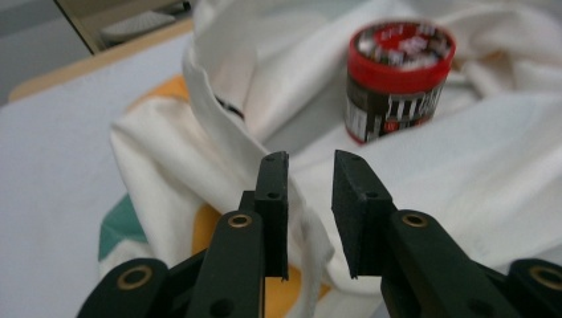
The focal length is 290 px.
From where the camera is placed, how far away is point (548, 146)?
0.16 meters

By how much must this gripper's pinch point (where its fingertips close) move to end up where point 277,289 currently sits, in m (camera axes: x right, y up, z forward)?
(-0.011, -0.060, 0.035)

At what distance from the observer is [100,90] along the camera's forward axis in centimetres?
32.6

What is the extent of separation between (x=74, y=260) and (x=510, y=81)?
1.131 feet

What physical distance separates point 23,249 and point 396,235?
10.11 inches

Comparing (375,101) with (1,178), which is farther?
(1,178)

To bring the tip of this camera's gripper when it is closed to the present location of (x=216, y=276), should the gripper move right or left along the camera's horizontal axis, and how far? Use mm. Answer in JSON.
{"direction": "left", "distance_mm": 22}

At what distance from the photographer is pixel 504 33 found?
0.22 metres

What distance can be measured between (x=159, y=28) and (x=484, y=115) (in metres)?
1.72

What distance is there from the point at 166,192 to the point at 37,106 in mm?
275

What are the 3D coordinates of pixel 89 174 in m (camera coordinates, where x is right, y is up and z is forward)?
(-0.163, -0.013, 0.243)

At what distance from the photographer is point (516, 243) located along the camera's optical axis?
0.15 m

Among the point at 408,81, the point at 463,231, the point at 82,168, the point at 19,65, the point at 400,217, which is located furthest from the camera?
the point at 19,65

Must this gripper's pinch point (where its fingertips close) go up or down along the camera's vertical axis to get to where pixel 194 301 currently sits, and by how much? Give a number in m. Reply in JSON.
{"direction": "down", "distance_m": 0.017}

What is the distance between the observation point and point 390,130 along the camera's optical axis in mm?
196

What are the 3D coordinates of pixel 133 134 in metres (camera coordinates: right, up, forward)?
(-0.086, 0.014, 0.166)

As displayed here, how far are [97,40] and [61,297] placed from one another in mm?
1348

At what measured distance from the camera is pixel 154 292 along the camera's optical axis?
0.05m

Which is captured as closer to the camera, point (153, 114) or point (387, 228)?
point (387, 228)

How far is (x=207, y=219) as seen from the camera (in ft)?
0.56

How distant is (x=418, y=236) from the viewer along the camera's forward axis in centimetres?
6.4

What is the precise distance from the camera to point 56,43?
1.06 m

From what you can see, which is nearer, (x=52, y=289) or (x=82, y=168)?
(x=52, y=289)

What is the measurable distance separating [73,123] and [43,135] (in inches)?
1.18

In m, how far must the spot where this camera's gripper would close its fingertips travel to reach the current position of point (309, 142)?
0.12

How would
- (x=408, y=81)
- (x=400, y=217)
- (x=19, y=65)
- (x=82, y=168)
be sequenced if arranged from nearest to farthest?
1. (x=400, y=217)
2. (x=408, y=81)
3. (x=82, y=168)
4. (x=19, y=65)

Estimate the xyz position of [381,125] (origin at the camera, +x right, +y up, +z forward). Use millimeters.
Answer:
(68, 23, 196)
